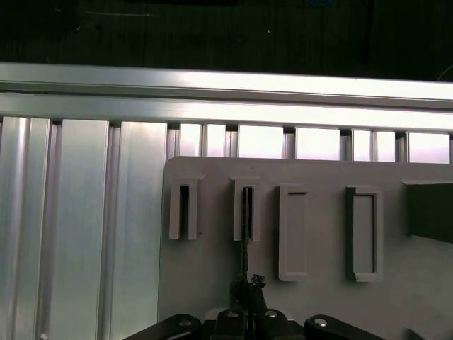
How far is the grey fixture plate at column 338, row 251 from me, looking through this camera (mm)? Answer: I'd estimate 182 mm.
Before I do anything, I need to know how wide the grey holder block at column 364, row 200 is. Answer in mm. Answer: About 21 mm across.
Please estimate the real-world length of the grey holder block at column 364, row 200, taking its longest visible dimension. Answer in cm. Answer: close to 5.8 cm
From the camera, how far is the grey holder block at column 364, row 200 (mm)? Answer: I'd estimate 175 mm.
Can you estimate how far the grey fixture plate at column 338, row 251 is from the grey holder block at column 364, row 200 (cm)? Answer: 3.7 cm or so.
